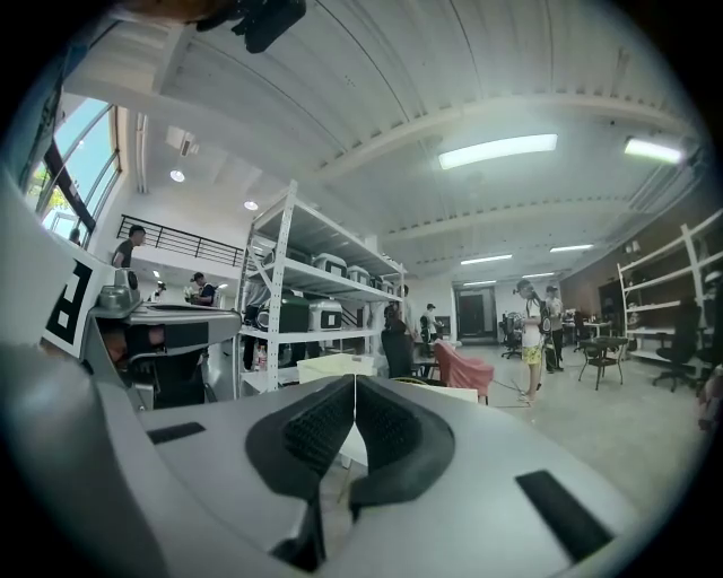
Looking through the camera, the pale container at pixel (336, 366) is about 0.973 meters away.
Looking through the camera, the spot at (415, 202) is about 2.343 meters away.
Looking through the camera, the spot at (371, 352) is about 2.606 meters away.
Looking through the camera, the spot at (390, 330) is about 1.690 meters away.
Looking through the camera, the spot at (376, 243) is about 2.896 meters away.
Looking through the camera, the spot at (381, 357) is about 2.308 meters away.
